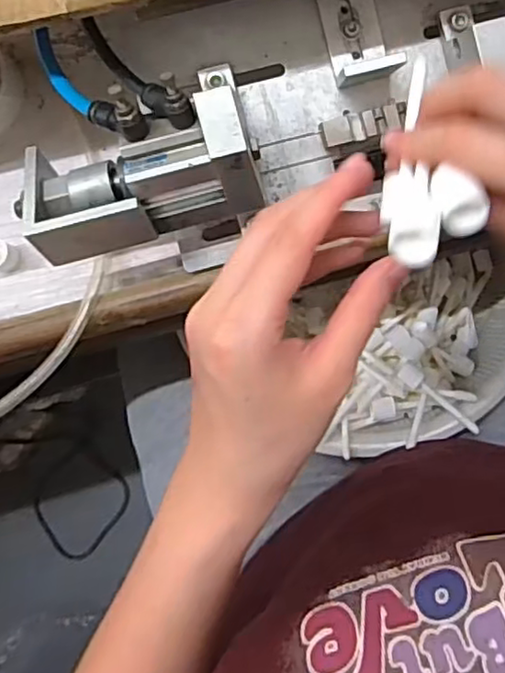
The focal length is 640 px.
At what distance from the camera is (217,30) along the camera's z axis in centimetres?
38.1

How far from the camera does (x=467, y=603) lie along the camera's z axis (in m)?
0.264

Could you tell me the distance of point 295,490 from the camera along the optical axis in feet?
1.845

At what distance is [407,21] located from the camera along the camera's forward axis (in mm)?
367

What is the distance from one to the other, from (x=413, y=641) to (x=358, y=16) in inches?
12.75

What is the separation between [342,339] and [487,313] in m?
0.455

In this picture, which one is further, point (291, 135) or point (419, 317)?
point (419, 317)

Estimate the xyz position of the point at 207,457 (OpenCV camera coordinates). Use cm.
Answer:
(-1.5, 4.3, 27.7)

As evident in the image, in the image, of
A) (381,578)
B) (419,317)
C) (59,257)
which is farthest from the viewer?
(419,317)

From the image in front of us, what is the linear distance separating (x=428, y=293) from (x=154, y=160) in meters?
0.381

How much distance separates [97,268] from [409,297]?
13.18 inches

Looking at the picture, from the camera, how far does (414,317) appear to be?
0.613m

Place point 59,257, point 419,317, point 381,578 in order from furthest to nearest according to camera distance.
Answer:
point 419,317 > point 59,257 > point 381,578

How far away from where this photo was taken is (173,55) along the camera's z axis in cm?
38.2

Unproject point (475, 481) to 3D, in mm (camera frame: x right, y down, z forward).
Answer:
(147, 89, 432)

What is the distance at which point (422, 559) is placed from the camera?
291 millimetres

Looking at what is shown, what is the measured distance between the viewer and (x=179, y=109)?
12.97 inches

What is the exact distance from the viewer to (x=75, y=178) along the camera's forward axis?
36.5 centimetres

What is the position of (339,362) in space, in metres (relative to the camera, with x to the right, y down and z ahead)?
(0.036, 0.008, 0.260)

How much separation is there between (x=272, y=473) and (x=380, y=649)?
0.072 m

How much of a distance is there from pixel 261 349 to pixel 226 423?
0.114 ft
